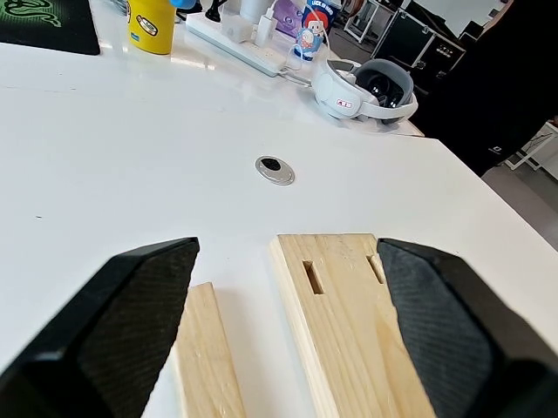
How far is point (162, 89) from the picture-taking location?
396 mm

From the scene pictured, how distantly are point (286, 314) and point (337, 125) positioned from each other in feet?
1.509

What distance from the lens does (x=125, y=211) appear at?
0.792ft

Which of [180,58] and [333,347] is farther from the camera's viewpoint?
[180,58]

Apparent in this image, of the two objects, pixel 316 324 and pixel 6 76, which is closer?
pixel 316 324

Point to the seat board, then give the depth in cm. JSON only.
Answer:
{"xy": [349, 331], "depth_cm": 22.2}

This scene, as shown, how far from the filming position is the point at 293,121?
1.628 ft

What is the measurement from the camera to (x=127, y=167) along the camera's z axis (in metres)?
0.275

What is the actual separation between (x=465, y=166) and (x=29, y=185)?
0.854 meters

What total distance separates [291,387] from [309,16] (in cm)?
85.3

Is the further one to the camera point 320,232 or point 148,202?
point 320,232

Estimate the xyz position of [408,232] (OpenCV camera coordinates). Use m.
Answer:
(0.189, 0.007, 0.403)

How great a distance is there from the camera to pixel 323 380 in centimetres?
19.2

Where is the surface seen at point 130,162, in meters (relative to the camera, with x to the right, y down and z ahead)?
(-0.164, -0.070, 0.281)

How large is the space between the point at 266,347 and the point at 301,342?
2.8 centimetres

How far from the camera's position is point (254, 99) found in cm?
49.2

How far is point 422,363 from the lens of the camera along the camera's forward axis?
6.8 cm

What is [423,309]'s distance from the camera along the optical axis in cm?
6.8
